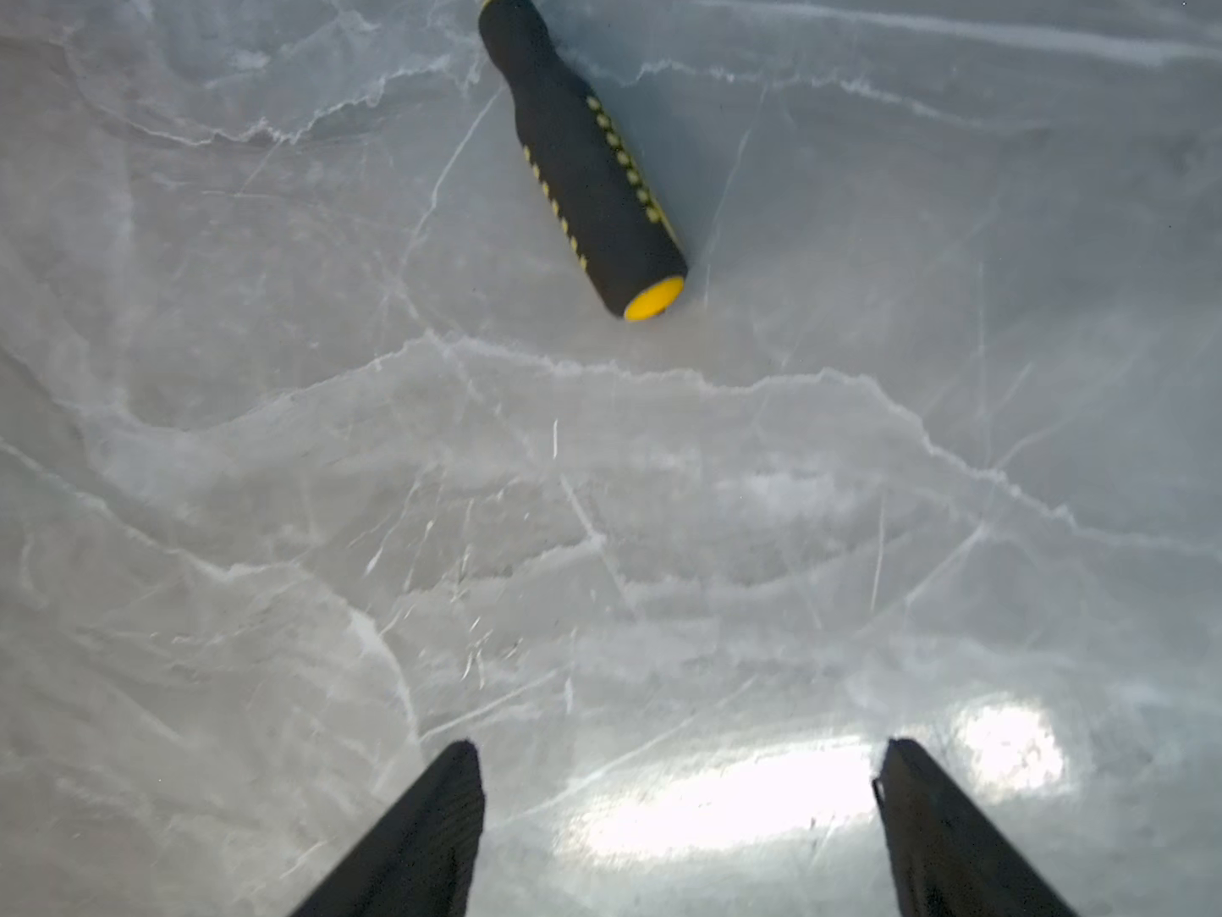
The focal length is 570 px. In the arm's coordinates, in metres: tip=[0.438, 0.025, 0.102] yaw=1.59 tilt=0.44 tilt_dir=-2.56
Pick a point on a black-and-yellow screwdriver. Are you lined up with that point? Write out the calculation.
Black-and-yellow screwdriver: at (590, 164)
Spot straight below the gripper: (743, 585)
Error right in the image ≈ -0.038 m
Error up in the image ≈ 0.114 m
Image right, in the arm's axes = (cos(yaw), sin(yaw)) = (cos(1.59), sin(1.59)) = (-0.019, 1.000)
Image up, in the arm's axes = (-sin(yaw), cos(yaw)) = (-1.000, -0.019)
Move = error right × image right + error up × image up = -0.038 × (-0.019, 1.000) + 0.114 × (-1.000, -0.019) = (-0.113, -0.040) m
Target = tip + move = (0.438, 0.025) + (-0.113, -0.040) = (0.325, -0.015) m
Length of the move = √((-0.113)² + (-0.040)²) = 0.120 m
Lined up (within 0.02 m)? 0.120 ≥ 0.02, so no
